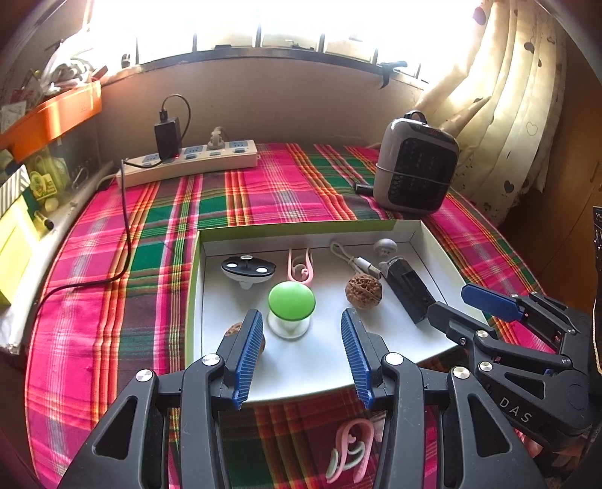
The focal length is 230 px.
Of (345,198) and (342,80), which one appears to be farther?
(342,80)

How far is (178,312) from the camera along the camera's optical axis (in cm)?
17.5

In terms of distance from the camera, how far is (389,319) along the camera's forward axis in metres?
0.190

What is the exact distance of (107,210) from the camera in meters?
0.257

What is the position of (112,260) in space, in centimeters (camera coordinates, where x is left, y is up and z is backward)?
(21.0, -0.5, -19.6)

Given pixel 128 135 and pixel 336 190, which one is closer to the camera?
pixel 336 190

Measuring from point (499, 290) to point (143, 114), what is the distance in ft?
2.394

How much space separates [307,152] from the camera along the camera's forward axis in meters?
0.436

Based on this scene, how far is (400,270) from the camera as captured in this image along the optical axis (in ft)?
0.670

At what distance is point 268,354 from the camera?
159 millimetres

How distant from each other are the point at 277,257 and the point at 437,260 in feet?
0.559

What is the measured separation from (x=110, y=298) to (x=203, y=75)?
456 millimetres

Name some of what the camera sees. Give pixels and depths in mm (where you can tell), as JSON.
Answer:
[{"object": "pink clip", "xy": [350, 448], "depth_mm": 107}, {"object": "walnut", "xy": [233, 329]}, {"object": "green-capped stopper", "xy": [292, 301], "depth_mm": 159}, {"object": "shallow box", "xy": [433, 241], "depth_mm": 224}]

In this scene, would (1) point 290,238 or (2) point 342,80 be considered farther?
(2) point 342,80

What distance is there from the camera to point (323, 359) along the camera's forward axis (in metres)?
0.162

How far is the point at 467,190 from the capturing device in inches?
23.71

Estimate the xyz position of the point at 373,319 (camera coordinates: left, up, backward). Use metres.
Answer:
(-0.063, -0.055, -0.190)

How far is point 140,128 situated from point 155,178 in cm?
21.1
